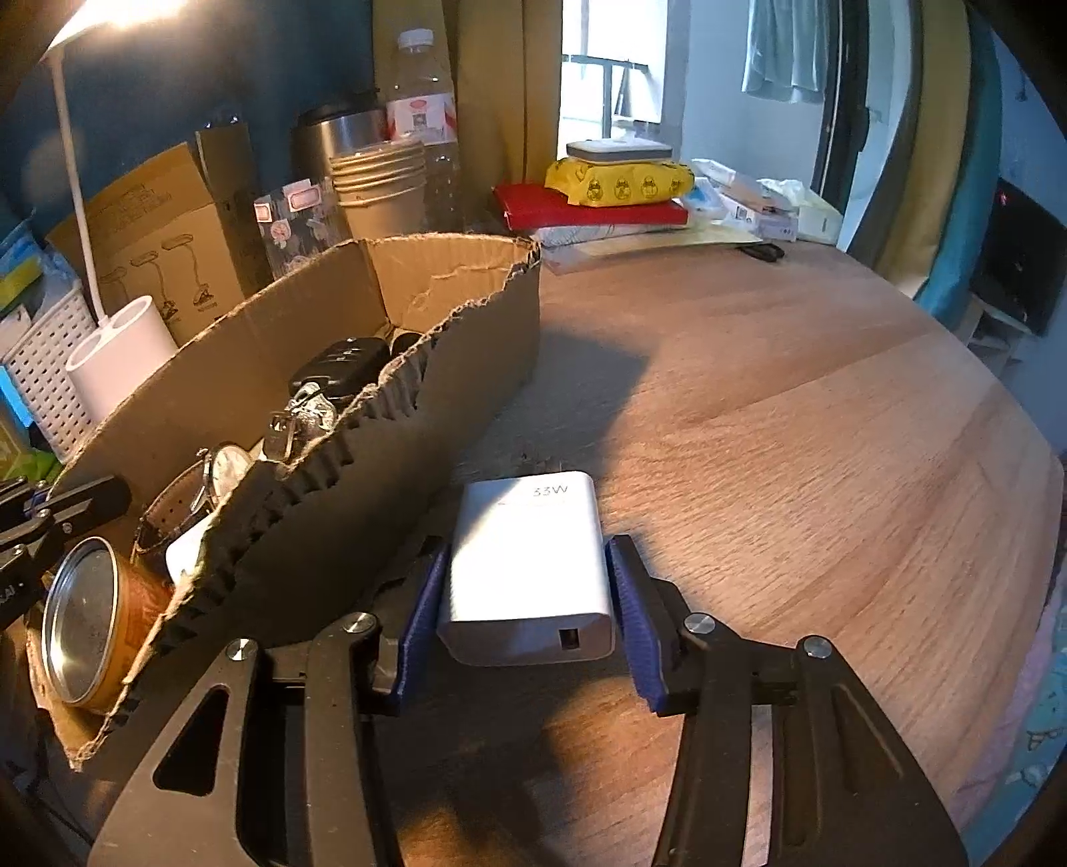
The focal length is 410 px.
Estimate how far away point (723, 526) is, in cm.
15.3
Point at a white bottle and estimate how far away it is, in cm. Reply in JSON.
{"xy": [420, 107], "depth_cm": 25.5}
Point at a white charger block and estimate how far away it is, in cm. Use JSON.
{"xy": [527, 597], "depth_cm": 9.8}
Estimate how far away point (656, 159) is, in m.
0.313
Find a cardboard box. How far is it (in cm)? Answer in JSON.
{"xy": [291, 552], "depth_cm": 9.1}
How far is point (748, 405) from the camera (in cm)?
20.0
